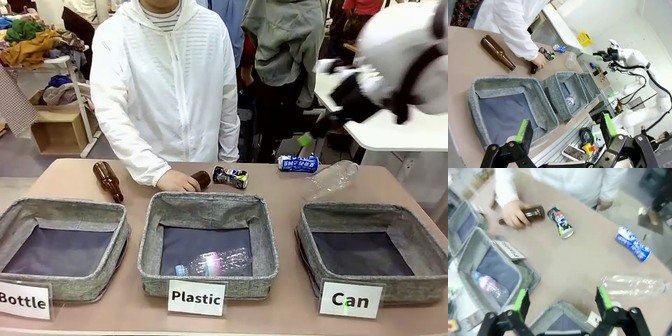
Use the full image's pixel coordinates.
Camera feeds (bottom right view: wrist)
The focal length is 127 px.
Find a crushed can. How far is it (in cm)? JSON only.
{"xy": [560, 222], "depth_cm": 40.4}
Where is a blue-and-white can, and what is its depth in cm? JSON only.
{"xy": [633, 247], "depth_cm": 34.9}
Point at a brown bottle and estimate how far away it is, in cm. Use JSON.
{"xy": [534, 213], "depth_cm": 43.5}
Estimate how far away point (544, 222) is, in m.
0.470
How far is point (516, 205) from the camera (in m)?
0.427
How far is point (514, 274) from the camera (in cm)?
43.5
